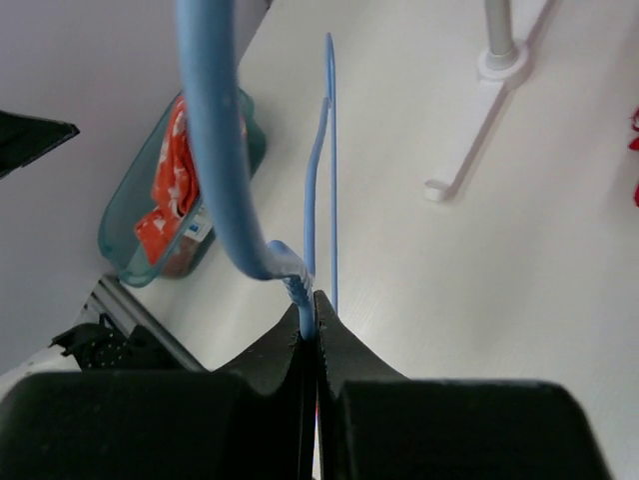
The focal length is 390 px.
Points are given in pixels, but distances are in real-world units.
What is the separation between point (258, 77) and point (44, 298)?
0.603m

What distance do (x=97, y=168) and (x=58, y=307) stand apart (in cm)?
29.5

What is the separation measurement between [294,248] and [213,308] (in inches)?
6.62

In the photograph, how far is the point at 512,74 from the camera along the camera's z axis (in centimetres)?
44.2

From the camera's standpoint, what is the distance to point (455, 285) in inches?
16.50

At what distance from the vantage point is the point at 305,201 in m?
0.562

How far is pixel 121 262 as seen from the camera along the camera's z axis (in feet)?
2.305

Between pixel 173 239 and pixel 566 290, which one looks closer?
pixel 566 290

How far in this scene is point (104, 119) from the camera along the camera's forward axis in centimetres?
73.2

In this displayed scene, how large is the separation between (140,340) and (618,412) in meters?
0.625

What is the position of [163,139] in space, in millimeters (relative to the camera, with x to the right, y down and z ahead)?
(-297, -197, 740)

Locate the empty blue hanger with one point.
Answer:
(211, 120)

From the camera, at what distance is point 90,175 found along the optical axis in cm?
74.8

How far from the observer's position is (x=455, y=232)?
1.439 feet

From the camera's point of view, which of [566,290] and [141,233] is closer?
[566,290]

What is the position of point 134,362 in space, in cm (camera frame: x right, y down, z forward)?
(-26.8, 17.2, 56.3)

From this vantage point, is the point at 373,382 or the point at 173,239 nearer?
the point at 373,382

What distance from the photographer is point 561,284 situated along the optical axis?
0.366 meters
